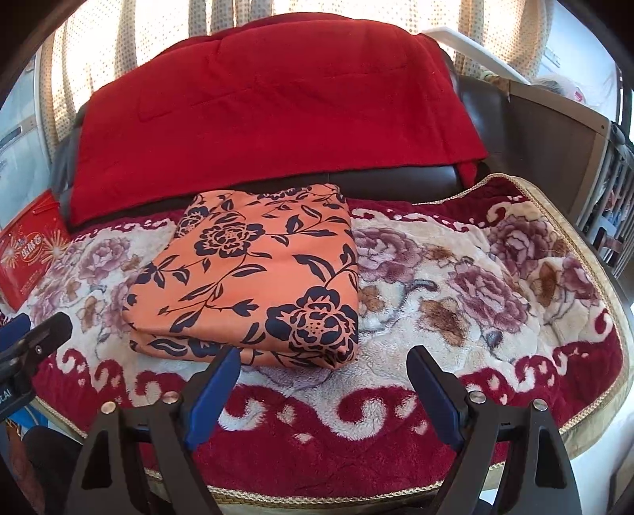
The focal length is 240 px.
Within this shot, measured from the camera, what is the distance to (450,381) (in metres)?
0.078

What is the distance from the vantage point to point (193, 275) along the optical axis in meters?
0.233

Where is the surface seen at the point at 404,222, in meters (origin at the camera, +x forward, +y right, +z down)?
(0.416, 0.151, -0.101)

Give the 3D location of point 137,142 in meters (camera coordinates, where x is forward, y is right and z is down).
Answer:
(0.454, -0.513, -0.379)

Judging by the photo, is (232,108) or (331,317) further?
(232,108)

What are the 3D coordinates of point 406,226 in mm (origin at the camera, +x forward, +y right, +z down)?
(404, 150, -93)

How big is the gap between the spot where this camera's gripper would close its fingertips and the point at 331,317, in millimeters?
67

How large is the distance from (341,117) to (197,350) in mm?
528

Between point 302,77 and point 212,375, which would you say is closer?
point 212,375

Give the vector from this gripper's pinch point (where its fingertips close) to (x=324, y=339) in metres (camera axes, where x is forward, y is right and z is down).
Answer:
(0.057, 0.001, 0.011)

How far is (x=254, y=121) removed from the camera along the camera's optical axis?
46.3 centimetres

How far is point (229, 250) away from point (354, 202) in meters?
0.295

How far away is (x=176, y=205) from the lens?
0.513 meters

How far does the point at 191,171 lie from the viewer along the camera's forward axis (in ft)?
1.593

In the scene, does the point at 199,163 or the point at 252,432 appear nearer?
the point at 252,432

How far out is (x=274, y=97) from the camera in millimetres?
449

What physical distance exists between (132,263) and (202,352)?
299mm

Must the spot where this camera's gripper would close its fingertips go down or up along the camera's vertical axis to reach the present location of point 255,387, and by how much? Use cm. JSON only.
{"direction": "down", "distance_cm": 6.4}

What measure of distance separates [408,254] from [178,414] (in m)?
0.340

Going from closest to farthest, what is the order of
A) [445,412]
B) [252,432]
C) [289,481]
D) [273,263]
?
[445,412] → [289,481] → [252,432] → [273,263]

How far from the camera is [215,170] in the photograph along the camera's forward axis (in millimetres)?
487

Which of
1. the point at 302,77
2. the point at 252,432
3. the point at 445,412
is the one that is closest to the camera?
the point at 445,412

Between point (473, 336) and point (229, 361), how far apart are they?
26.0 centimetres

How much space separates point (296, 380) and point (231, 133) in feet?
1.765

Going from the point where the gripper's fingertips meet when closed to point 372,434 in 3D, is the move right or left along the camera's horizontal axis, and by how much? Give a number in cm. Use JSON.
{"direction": "right", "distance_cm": 4.3}

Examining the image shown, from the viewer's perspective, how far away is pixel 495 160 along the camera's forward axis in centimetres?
49.8

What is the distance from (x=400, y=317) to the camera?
0.861 ft
